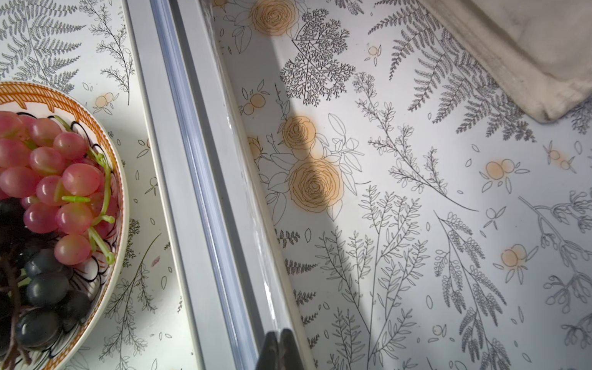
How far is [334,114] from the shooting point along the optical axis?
215 mm

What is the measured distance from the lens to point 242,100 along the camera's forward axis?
218mm

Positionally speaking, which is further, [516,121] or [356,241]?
[516,121]

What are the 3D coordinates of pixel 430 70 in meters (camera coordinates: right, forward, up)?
(0.109, 0.225, 0.086)

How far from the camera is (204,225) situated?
14.2cm

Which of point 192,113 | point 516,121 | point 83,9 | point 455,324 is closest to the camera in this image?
point 192,113

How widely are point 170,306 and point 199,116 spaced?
0.13 m

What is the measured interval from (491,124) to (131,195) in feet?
0.94

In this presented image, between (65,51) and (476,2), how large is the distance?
0.34 meters

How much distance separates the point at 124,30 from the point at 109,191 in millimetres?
163

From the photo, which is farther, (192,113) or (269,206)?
(269,206)

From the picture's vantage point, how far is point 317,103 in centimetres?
21.8

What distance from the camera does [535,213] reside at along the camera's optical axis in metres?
0.20

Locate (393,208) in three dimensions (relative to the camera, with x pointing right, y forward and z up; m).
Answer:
(0.071, 0.197, -0.017)

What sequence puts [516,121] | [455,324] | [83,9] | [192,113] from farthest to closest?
1. [83,9]
2. [516,121]
3. [455,324]
4. [192,113]

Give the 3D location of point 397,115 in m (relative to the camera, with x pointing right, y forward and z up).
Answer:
(0.079, 0.215, 0.051)

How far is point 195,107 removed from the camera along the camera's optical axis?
0.16 meters

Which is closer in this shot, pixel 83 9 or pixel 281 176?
pixel 281 176

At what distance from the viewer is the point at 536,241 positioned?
19.3 cm

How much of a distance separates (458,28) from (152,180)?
0.903ft

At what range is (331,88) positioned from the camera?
221 millimetres

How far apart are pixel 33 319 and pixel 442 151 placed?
0.933ft

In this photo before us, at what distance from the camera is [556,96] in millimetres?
204
